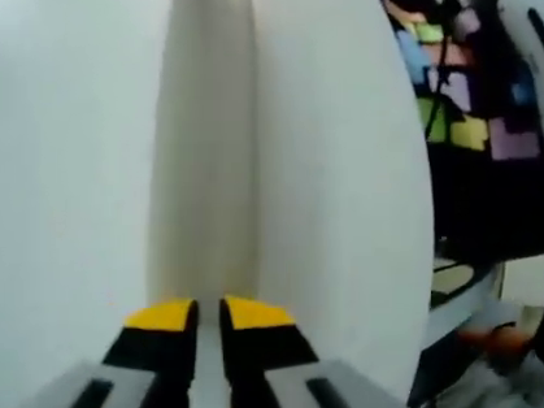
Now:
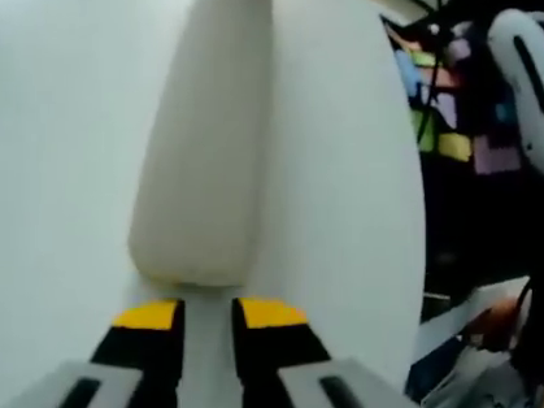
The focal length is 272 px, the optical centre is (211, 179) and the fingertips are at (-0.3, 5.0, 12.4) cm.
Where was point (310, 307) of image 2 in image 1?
[316, 315]
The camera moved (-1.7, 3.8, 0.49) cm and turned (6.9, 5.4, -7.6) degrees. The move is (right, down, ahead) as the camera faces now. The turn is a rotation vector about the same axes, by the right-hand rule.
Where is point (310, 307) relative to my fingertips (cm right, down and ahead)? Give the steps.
Same point in image 1: (316, 315)
Lens distortion: too large to triangulate
Depth by eye ≈ 13.7 cm
Right of the camera ≈ 5.7 cm
Down from the camera ≈ 7.4 cm
From the fingertips = (right, down, depth) - fingertips = (5.7, 7.4, 13.7) - (-0.3, 5.0, 12.4) = (6.0, 2.4, 1.3) cm
Between the fingers? no
